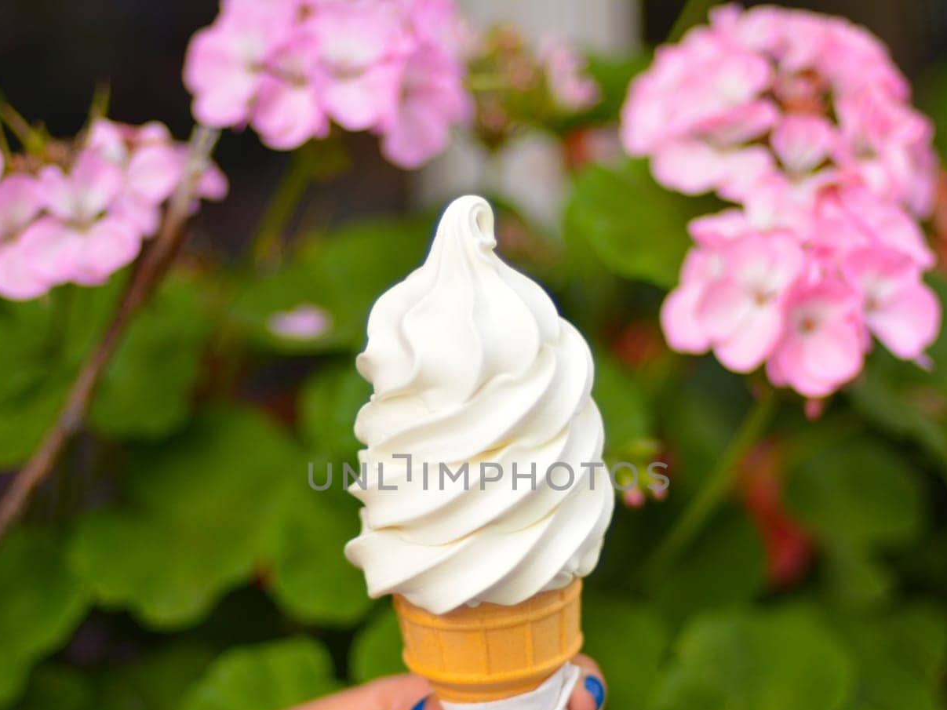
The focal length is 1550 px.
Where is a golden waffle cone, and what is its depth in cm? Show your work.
Position in the image: (492, 644)
Edges: (403, 658), (580, 631)
Apparent size = sqrt((580 - 403)^2 + (658 - 631)^2) = 179 px
Physical size: about 5.0 cm
Distance from the camera = focal length * physical size / apparent size = 1550 * 5.0 / 179 = 43.3 cm
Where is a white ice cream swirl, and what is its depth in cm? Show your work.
Position in the image: (478, 416)
Edges: (467, 198), (486, 600)
Apparent size = sqrt((486 - 467)^2 + (600 - 198)^2) = 402 px
Physical size: about 11.0 cm
Distance from the camera = focal length * physical size / apparent size = 1550 * 11.0 / 402 = 42.4 cm
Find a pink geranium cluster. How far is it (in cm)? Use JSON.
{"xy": [50, 206], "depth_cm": 49.8}
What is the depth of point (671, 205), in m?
0.589
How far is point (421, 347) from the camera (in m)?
0.420
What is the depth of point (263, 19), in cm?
52.3
